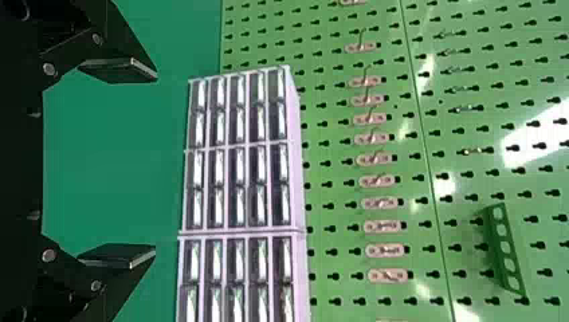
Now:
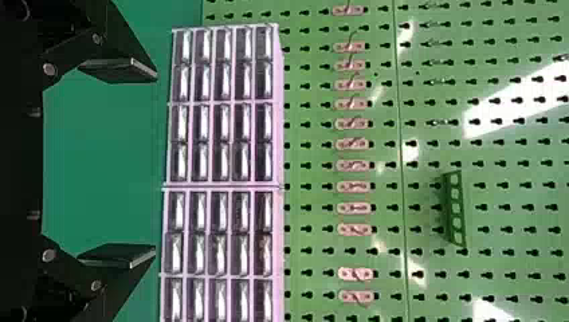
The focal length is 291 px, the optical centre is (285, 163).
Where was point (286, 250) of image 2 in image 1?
[312, 301]
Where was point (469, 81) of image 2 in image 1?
[499, 105]
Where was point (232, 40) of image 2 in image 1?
[246, 85]
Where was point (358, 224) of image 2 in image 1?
[392, 269]
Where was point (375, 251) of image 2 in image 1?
[413, 301]
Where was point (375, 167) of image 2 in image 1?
[404, 204]
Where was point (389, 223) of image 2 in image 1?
[427, 267]
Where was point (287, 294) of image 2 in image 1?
out of view
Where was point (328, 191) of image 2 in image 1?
[354, 233]
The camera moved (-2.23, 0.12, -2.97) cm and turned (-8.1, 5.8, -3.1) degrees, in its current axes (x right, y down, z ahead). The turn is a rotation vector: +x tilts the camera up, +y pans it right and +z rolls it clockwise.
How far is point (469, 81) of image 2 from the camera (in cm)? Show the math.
In image 1: (499, 105)
Lens distortion: small
Without the rotation = (499, 105) rotated by (8.1, -5.8, 3.1) degrees = (467, 77)
Disparity in y = 77 - 81 = -4 px, too small to triangulate
Estimated depth ≈ 70.0 cm
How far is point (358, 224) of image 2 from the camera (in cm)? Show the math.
In image 1: (392, 269)
Lens distortion: small
Without the rotation = (392, 269) rotated by (8.1, -5.8, 3.1) degrees = (352, 226)
Disparity in x = 352 - 358 = -6 px, too small to triangulate
Estimated depth ≈ 67.5 cm
